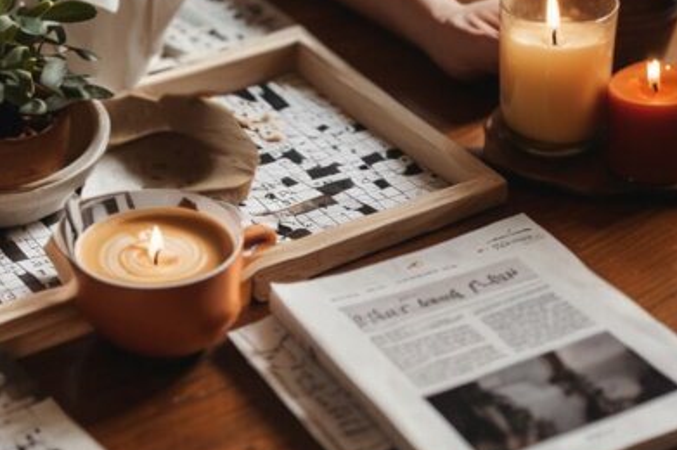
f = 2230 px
> Exceeds 0.2m in width: the orange coffee mug? Reply YES or NO.
NO
> i need the depth for the wooden candle tray at pixel (6, 279)
Report lengths in m.
1.25m
> What distance is the orange coffee mug from the camera at? Report lengths in m.
1.15m
